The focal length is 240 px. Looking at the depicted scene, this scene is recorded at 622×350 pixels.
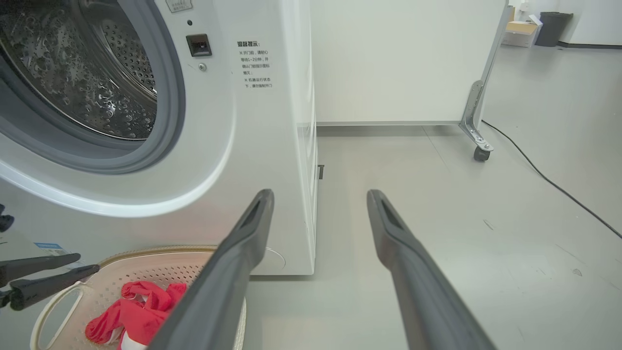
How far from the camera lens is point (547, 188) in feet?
2.10

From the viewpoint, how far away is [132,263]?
1.304 feet

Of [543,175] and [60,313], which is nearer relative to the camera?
[60,313]

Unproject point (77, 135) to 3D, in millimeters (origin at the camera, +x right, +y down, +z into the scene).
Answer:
(-359, -58, 358)

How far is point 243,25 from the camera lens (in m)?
0.20

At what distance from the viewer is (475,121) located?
0.82 metres

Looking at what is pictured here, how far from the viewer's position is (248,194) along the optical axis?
32.1cm

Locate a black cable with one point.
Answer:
(561, 190)

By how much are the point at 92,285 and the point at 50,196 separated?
0.498 feet

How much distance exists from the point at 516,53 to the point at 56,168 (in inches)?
102.97

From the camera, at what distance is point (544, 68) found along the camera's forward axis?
4.812 ft

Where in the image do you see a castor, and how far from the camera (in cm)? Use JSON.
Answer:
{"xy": [478, 153], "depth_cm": 75.0}

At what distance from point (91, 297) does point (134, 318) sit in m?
0.12

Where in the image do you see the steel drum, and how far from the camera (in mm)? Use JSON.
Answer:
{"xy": [87, 72], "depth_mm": 461}

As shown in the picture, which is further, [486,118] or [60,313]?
[486,118]

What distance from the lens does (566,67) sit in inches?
57.12

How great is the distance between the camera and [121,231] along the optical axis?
382mm

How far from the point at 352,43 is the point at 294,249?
0.61m

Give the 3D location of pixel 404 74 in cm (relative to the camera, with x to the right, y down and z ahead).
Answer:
(30.2, -30.9, 74.8)

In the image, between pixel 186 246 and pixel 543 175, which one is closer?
pixel 186 246
